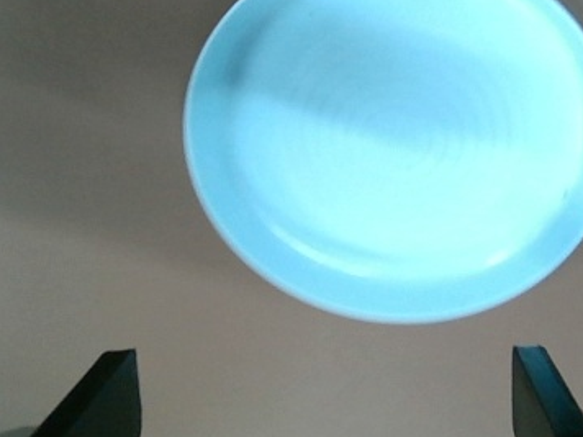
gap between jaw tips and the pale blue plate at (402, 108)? ~14.0 centimeters.
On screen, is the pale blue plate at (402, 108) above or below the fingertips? Above.
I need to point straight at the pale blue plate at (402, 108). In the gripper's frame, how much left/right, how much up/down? 2.7 centimeters to the right, 5.4 centimeters up.
